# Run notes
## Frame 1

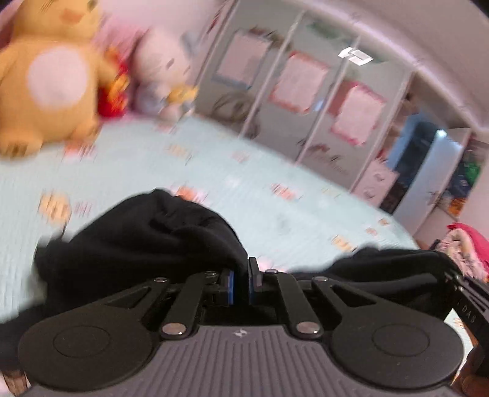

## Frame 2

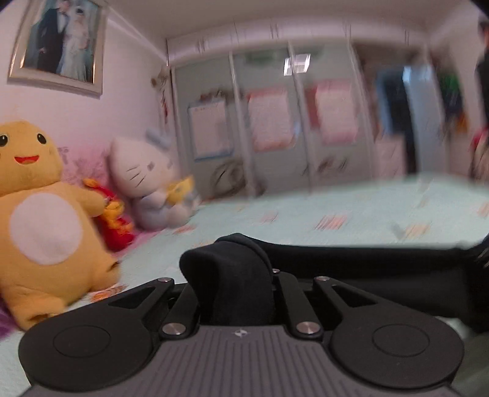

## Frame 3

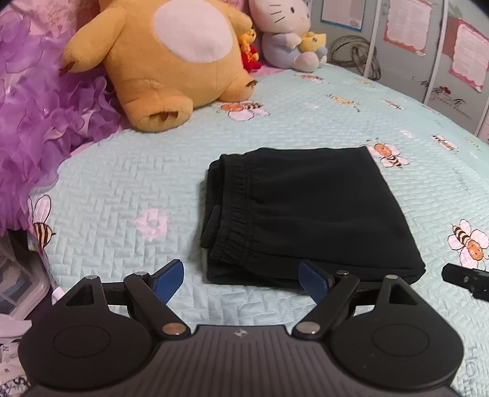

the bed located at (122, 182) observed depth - 0.34 metres.
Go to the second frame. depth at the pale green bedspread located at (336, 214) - 0.76 metres.
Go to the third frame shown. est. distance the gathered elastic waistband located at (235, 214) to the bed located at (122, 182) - 0.21 metres.
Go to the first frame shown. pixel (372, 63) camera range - 1.72 metres.
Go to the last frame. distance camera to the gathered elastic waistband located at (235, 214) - 0.25 metres.
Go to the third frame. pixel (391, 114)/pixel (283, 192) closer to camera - Pixel (283, 192).
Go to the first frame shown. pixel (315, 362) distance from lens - 0.05 metres.
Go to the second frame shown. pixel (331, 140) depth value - 2.11 metres.
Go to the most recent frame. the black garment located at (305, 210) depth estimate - 0.27 metres.
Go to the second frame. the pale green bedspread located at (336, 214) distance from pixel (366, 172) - 1.72 metres.
